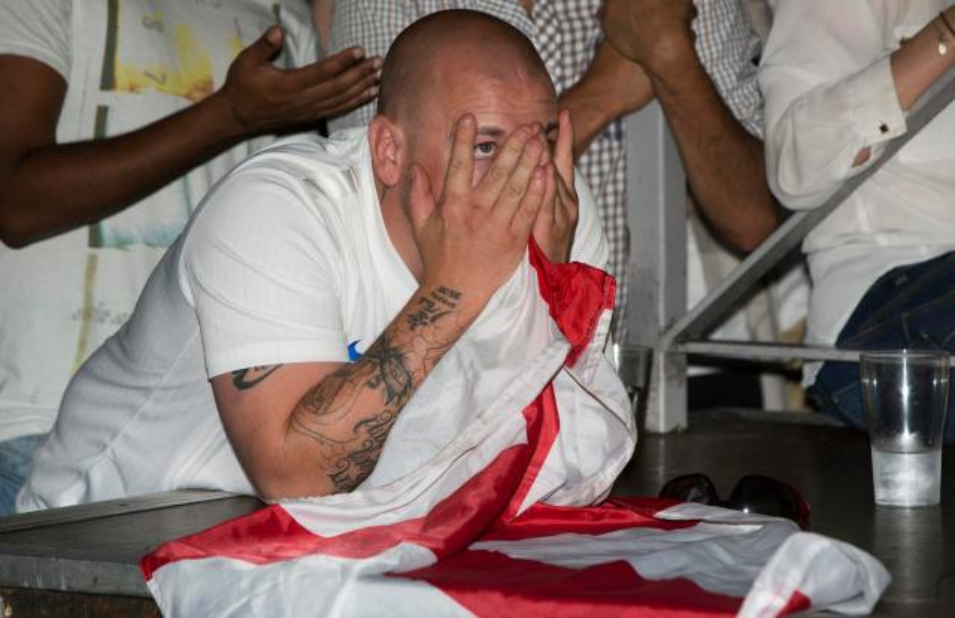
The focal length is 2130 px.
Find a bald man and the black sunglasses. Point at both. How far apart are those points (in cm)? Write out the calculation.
Bald man: at (327, 284), depth ≈ 209.5 cm
Black sunglasses: at (743, 496), depth ≈ 201.7 cm
Offset across the image ≈ 44.8 cm
Depth offset = 209.5 - 201.7 = 7.8 cm
Distance = sqrt(offset across the image^2 + depth offset^2) = sqrt(44.8^2 + 7.8^2) = 45.5 cm
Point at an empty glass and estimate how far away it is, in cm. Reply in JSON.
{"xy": [906, 423], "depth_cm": 211.6}
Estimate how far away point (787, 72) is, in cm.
261.9
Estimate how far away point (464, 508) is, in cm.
188.4
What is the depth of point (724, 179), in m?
2.83
